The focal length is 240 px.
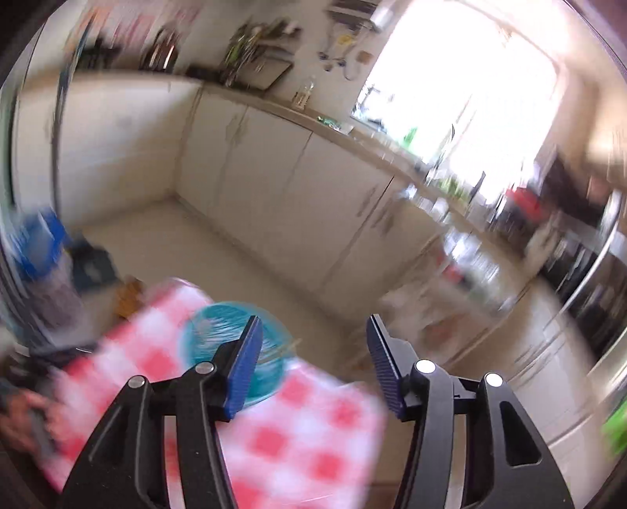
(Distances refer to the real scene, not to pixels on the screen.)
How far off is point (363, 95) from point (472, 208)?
3.082ft

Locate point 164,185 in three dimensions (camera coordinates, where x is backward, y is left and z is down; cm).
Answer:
(-120.5, 92.1, -46.8)

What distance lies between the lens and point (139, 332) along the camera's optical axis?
1.092 ft

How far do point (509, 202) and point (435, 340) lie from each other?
734 millimetres

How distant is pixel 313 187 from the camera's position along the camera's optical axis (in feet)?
3.221

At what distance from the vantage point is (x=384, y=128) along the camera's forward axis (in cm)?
126.3

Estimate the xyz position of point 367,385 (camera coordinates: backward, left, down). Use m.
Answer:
(-0.888, -0.213, 0.503)

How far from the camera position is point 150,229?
1.100m

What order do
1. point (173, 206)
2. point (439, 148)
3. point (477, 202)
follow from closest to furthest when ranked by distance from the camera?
point (477, 202) → point (439, 148) → point (173, 206)

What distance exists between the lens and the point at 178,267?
102.5 cm

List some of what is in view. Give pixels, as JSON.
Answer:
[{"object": "cup", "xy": [220, 333]}]

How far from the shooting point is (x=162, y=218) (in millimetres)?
1210

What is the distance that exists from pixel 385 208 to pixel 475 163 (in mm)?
824

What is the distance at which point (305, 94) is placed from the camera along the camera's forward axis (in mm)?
1210

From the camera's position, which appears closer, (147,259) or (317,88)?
(147,259)

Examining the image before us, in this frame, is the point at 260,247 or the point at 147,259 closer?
the point at 147,259

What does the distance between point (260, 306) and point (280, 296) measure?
0.128 metres

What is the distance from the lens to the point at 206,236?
1272 millimetres
